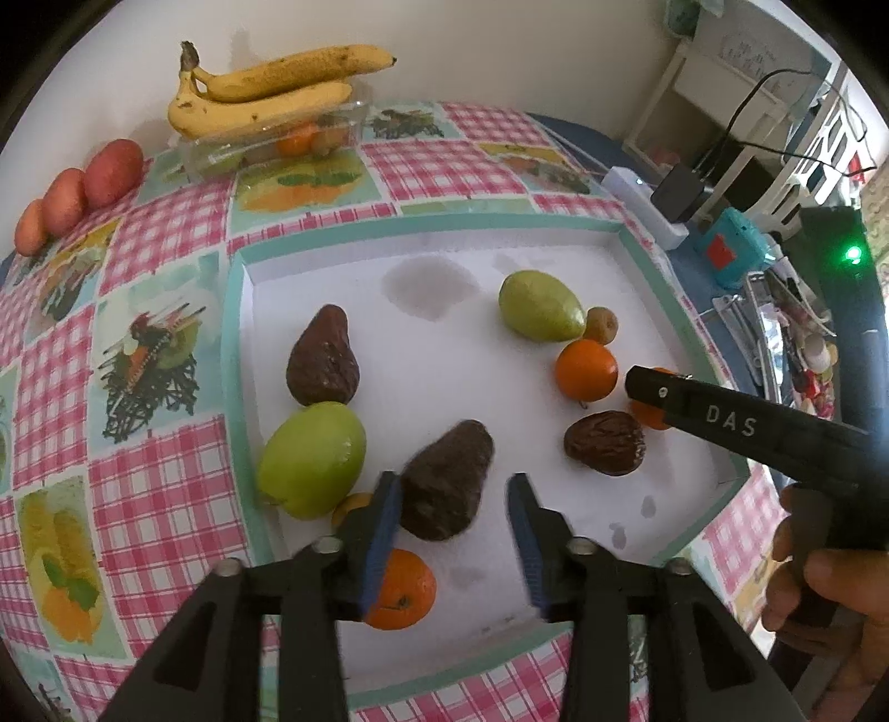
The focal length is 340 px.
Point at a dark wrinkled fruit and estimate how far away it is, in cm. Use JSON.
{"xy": [443, 480], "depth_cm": 12.4}
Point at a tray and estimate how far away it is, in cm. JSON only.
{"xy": [439, 359], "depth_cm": 18.4}
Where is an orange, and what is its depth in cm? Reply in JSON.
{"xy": [405, 600], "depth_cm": 11.1}
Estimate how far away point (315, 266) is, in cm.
18.8
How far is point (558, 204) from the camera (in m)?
0.264
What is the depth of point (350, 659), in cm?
11.7
